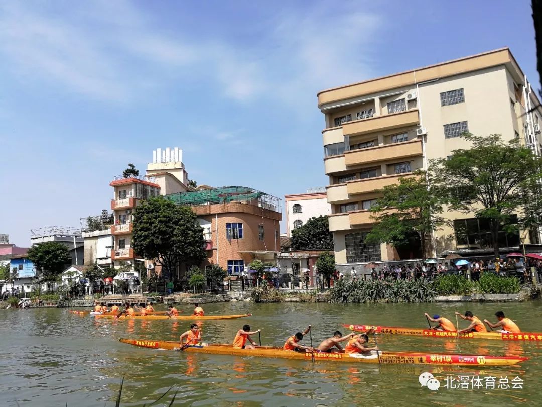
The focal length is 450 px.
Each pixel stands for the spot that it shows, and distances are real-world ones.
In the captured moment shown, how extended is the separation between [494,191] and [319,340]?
664 inches

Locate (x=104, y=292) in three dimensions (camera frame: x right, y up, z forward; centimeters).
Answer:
(-1616, -858, 4350)

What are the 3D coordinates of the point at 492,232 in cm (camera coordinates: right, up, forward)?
(1364, -181, 2772)

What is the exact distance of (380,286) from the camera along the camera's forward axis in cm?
2808

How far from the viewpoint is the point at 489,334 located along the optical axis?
15336 mm

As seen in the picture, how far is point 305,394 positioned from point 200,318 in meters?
15.9

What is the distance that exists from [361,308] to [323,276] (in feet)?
31.9

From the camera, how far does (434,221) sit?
3033 cm

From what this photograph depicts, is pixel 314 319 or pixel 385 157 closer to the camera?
pixel 314 319

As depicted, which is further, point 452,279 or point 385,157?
point 385,157

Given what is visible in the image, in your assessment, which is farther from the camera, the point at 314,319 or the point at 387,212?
the point at 387,212

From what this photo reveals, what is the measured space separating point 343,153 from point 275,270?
11498 millimetres

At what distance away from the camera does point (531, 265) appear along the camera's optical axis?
27812 millimetres

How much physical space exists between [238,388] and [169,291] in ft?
104

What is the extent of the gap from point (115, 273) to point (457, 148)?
33.5 m

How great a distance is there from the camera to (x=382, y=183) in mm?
34812

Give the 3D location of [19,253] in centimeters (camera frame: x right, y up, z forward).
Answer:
(-3736, -749, 6669)

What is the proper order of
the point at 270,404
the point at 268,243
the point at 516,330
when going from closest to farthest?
the point at 270,404
the point at 516,330
the point at 268,243

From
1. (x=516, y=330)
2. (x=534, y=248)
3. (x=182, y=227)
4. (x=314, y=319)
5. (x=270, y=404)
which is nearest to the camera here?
(x=270, y=404)

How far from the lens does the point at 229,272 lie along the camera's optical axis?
147ft

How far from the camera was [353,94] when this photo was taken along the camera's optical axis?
37656 mm

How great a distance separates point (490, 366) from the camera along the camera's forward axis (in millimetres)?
11344

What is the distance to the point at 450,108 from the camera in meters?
34.1
